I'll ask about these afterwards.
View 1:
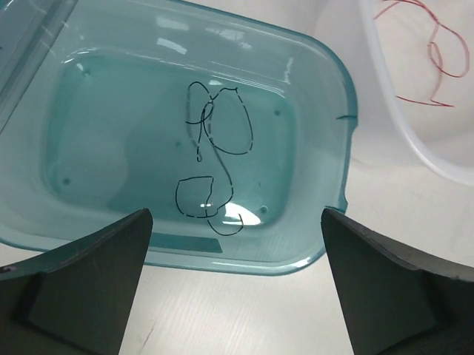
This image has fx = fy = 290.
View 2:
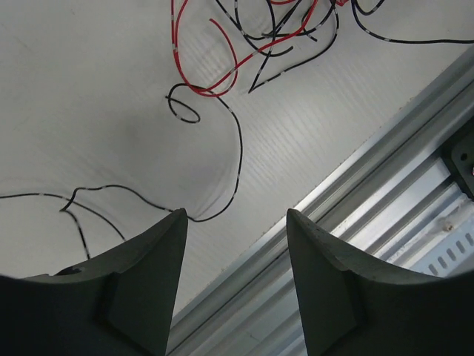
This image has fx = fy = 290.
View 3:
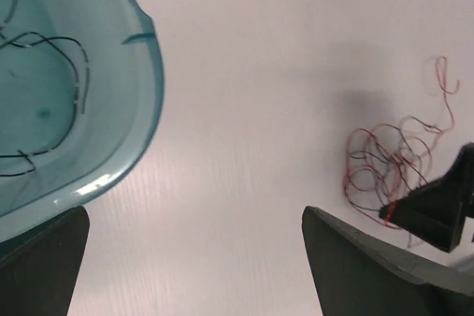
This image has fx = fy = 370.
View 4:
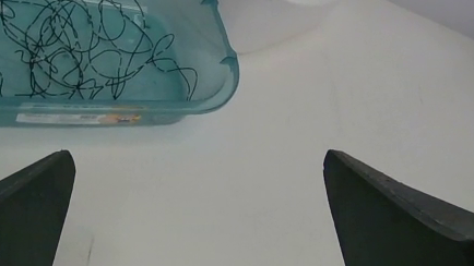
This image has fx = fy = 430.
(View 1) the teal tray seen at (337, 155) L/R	right
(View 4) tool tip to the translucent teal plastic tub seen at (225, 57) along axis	0.296 metres
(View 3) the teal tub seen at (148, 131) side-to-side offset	0.022 metres to the left
